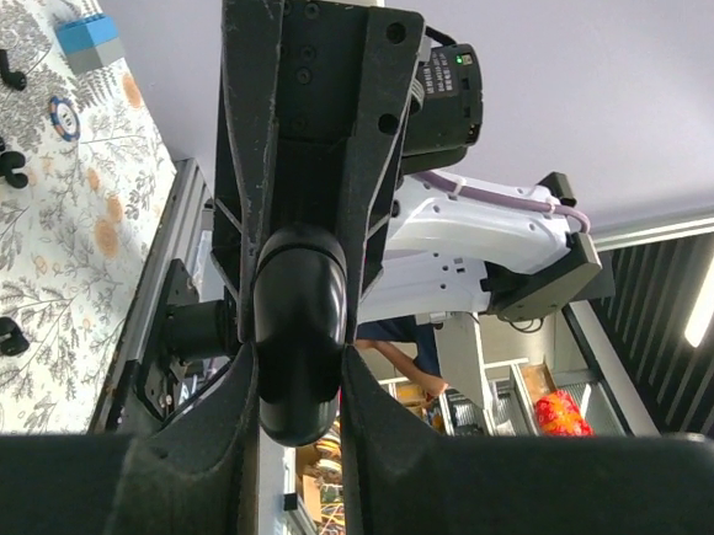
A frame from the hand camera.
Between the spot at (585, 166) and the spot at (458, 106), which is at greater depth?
the spot at (585, 166)

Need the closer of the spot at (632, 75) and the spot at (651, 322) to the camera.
the spot at (632, 75)

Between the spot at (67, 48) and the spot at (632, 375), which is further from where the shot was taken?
the spot at (632, 375)

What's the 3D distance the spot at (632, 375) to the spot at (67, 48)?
484.0 cm

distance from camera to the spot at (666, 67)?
74.2 cm

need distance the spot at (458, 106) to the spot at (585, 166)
62.7 cm

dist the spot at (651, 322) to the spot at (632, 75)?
376.0 cm

